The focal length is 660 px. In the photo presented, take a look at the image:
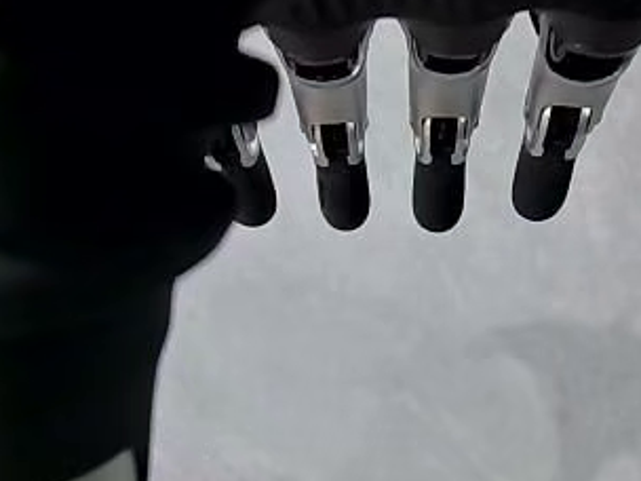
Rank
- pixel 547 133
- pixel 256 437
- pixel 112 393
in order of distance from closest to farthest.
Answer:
pixel 112 393 → pixel 547 133 → pixel 256 437

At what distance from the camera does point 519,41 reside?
14.66 inches

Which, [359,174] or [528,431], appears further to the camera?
[528,431]

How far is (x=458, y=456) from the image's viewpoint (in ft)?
1.23

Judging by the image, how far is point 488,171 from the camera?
1.222ft

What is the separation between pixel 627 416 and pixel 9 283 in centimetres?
42.4

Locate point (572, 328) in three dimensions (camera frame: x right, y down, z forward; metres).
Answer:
(0.151, 0.052, 0.394)

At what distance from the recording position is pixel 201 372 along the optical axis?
331 millimetres

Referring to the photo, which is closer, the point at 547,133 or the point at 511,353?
the point at 547,133

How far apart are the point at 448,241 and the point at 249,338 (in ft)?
0.39

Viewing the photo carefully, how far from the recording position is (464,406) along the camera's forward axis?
14.73 inches

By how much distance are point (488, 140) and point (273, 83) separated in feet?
0.99

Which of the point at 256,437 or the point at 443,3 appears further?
the point at 256,437

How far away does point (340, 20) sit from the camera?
0.10 m

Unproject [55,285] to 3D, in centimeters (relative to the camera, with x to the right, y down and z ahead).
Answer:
(-2.5, 0.5, 6.7)

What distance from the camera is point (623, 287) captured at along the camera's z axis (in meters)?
0.40

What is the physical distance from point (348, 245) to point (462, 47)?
228 millimetres

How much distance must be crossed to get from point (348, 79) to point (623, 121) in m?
0.31

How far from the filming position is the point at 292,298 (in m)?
0.34

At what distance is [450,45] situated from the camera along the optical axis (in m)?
0.12

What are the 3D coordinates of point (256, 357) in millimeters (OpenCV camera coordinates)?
(-34, 59, 338)

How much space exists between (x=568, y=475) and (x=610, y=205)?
0.17 metres

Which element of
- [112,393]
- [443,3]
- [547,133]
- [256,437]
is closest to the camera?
[112,393]
